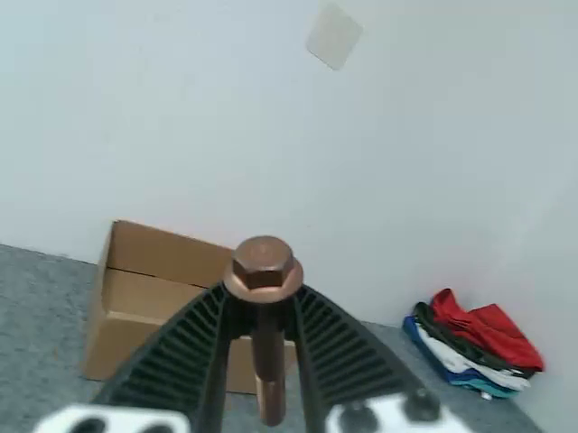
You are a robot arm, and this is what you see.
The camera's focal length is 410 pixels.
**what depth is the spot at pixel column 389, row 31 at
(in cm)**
53.3 cm

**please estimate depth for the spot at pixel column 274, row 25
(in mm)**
481 mm

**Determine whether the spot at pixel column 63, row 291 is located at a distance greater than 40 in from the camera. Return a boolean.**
False

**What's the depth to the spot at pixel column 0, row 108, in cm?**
41.6 cm

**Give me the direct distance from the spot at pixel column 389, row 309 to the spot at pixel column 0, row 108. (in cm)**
64.4 cm

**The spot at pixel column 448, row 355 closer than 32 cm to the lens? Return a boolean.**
False

